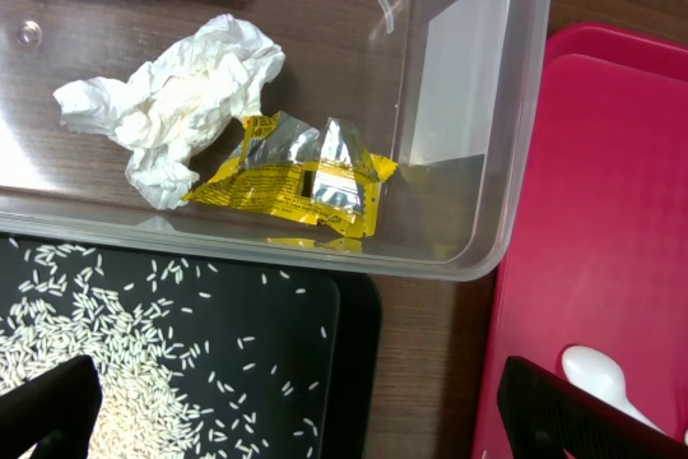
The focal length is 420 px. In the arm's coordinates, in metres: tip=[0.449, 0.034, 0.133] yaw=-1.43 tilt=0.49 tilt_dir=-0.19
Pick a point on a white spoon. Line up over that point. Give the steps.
White spoon: pixel (591, 370)
Going straight down, the gripper lands at: (258, 292)
Error right in the image ≈ 0.218 m
Error up in the image ≈ -0.055 m
Image right, in the arm's axes = (cos(yaw), sin(yaw)) = (cos(-1.43), sin(-1.43)) = (0.140, -0.990)
Image up, in the arm's axes = (-sin(yaw), cos(yaw)) = (0.990, 0.140)
Move = error right · image right + error up · image up = 0.218 · (0.140, -0.990) + (-0.055) · (0.990, 0.140) = (-0.024, -0.224) m
New position = tip + move = (0.449, 0.034) + (-0.024, -0.224) = (0.425, -0.190) m
Distance to move = √((-0.024)² + (-0.224)²) = 0.225 m
Lined up before moving (within 0.02 m)? 0.225 ≥ 0.02, so no
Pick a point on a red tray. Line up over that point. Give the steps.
Red tray: pixel (603, 279)
Going straight down, the gripper lands at: (258, 292)
Error right in the image ≈ 0.233 m
Error up in the image ≈ 0.003 m
Image right, in the arm's axes = (cos(yaw), sin(yaw)) = (cos(-1.43), sin(-1.43)) = (0.140, -0.990)
Image up, in the arm's axes = (-sin(yaw), cos(yaw)) = (0.990, 0.140)
Move = error right · image right + error up · image up = 0.233 · (0.140, -0.990) + 0.003 · (0.990, 0.140) = (0.036, -0.230) m
New position = tip + move = (0.449, 0.034) + (0.036, -0.230) = (0.485, -0.196) m
Distance to move = √(0.036² + (-0.230)²) = 0.233 m
Lined up before moving (within 0.02 m)? 0.233 ≥ 0.02, so no
